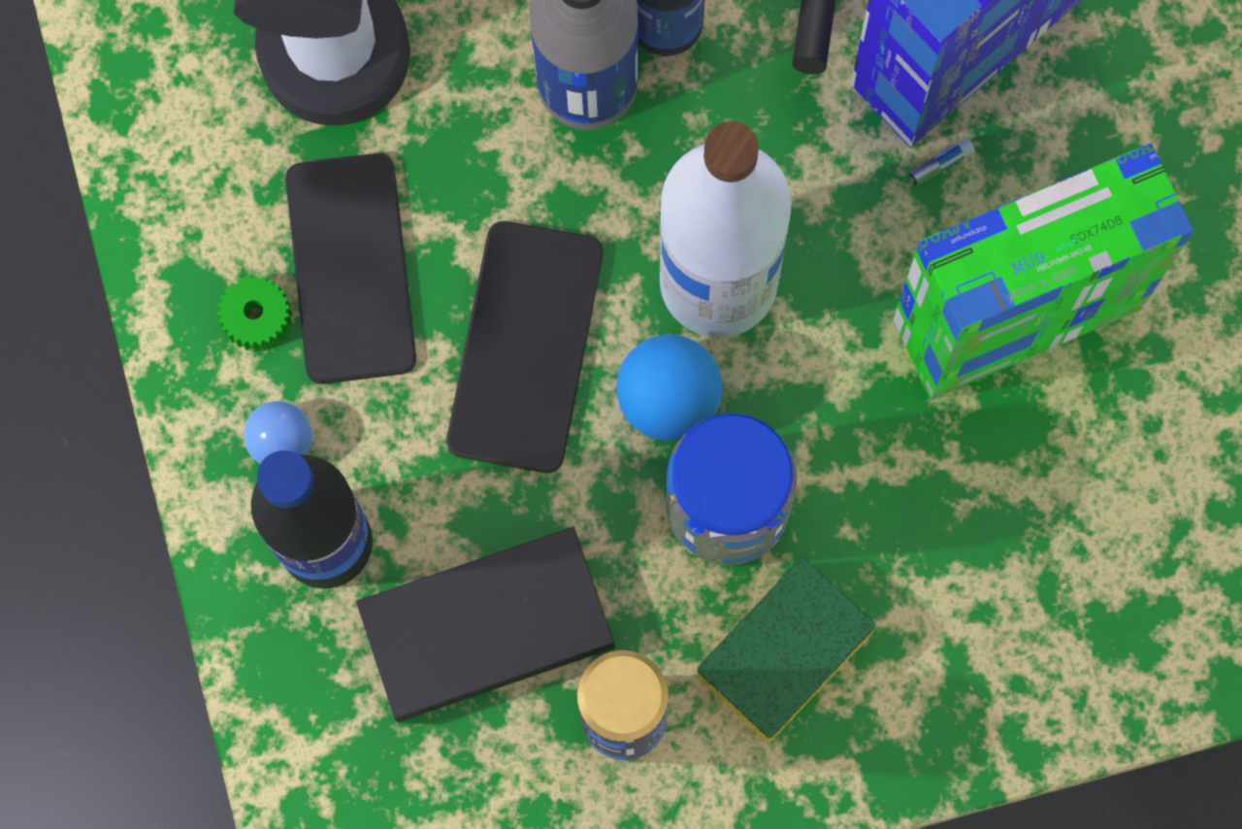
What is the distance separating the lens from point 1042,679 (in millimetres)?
1951

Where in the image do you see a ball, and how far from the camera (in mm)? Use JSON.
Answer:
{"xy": [277, 430], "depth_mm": 1942}

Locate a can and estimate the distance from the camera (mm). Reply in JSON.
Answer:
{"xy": [623, 705], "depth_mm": 1815}

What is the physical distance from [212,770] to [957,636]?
1.06 m

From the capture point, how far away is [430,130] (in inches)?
79.71

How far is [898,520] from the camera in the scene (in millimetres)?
1971

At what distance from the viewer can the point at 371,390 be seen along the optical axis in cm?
199.1

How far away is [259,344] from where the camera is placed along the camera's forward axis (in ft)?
6.49

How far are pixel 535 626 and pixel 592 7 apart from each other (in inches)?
15.11

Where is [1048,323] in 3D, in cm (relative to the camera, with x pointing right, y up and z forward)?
(26.0, 5.5, 189.7)

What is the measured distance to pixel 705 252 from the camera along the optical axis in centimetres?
180.6

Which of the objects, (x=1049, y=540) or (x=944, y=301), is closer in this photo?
(x=944, y=301)

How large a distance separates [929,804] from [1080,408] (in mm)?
270

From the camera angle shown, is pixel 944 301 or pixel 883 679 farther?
pixel 883 679

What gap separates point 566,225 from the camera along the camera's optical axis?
2011 millimetres

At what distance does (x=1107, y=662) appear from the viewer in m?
1.95

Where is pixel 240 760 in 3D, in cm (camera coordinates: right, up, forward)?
(-23.7, -21.6, 194.5)

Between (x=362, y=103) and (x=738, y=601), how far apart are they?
398 mm

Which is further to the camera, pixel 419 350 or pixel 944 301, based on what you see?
pixel 419 350
